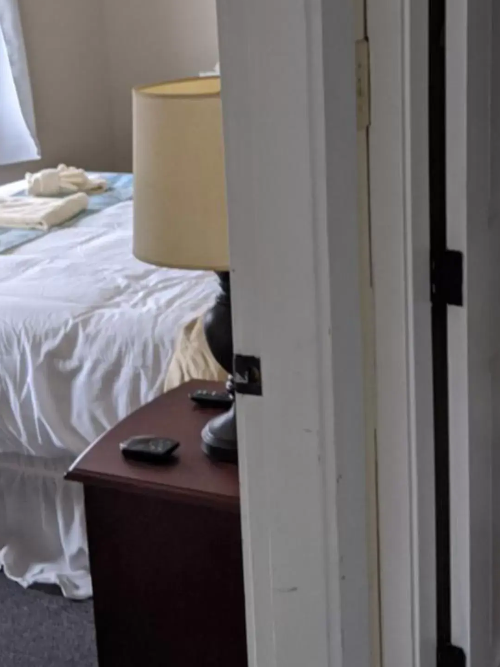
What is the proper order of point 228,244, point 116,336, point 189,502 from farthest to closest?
point 116,336, point 189,502, point 228,244

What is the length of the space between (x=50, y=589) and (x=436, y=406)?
141 centimetres

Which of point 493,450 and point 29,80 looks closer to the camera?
point 493,450

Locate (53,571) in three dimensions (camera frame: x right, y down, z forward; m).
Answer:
(-0.48, 0.58, 2.87)

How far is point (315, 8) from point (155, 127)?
428 mm

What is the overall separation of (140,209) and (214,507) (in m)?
0.51

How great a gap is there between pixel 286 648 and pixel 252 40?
2.87ft

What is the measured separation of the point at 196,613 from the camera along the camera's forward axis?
2.02 metres

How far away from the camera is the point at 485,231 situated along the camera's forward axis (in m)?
1.74

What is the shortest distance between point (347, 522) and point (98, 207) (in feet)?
8.25

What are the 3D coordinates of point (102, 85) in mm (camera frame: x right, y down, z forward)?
(-781, -1308, 5832)

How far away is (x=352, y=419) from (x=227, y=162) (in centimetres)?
41

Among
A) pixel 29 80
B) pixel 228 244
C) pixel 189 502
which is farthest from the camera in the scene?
pixel 29 80

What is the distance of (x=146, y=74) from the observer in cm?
576

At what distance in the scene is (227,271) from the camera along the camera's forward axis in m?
1.74

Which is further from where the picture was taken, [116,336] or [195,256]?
[116,336]

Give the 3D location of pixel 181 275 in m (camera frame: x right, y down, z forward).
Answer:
(-0.19, -0.16, 3.08)

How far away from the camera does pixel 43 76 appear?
5398 mm

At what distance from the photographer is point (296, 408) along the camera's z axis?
1539 millimetres

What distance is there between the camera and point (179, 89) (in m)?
1.87

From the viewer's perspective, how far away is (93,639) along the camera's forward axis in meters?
2.66

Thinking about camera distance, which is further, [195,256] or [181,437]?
[181,437]

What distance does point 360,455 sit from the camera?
165cm
